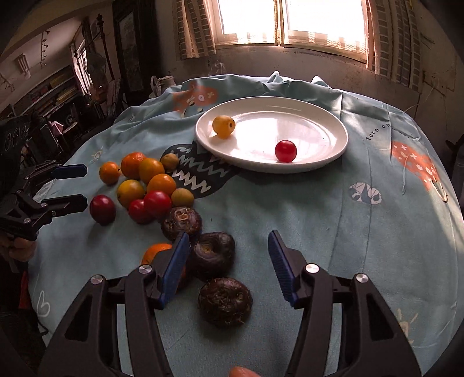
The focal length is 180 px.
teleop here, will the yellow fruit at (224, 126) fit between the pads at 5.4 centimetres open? Yes
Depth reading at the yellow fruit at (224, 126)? 27.7 centimetres
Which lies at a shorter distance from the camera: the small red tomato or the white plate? The white plate
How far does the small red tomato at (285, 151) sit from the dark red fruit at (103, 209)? 24.8 centimetres
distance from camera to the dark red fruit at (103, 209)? 18.8 centimetres
